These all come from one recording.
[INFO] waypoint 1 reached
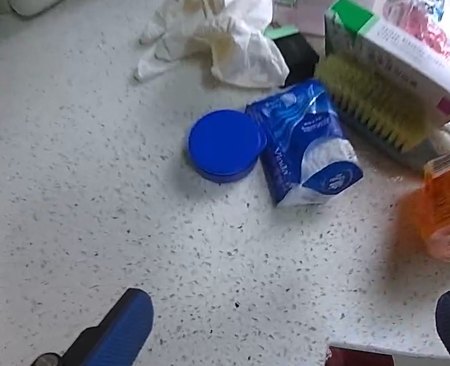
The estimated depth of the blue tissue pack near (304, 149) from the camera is 0.184 m.
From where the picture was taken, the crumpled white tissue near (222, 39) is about 0.190 m away.
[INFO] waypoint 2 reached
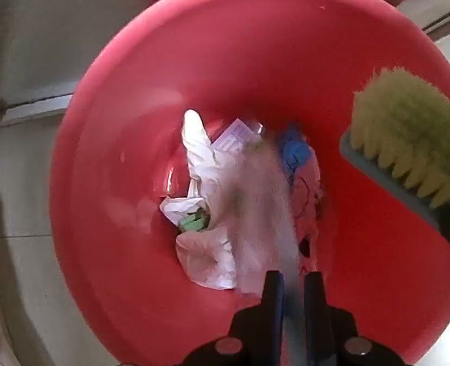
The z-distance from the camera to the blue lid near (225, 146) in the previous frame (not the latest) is 0.193 m.
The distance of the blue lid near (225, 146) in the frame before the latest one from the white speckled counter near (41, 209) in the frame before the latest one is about 0.126 m.
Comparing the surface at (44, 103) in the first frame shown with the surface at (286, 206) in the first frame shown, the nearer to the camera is the surface at (286, 206) in the first frame shown.
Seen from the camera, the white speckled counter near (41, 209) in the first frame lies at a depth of 0.193 m.
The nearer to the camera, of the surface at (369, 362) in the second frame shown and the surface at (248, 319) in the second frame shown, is the surface at (369, 362) in the second frame shown.
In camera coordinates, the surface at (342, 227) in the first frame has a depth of 0.182 m.
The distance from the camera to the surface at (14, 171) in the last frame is 0.291 m.
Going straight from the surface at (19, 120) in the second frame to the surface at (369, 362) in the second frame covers 0.339 m.
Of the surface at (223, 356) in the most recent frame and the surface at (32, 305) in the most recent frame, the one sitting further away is the surface at (32, 305) in the most recent frame.
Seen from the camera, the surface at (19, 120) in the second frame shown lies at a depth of 0.279 m.
